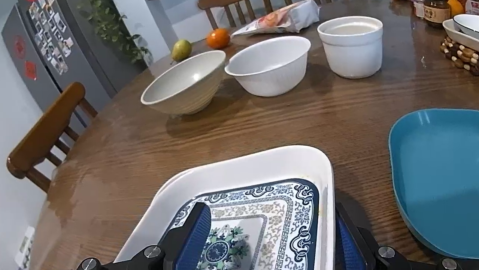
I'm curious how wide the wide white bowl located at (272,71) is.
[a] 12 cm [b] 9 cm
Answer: [b] 9 cm
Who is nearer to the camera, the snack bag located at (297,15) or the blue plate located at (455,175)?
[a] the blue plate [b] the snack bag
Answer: [a] the blue plate
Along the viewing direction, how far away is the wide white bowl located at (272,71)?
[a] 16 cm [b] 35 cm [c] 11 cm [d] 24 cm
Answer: [d] 24 cm
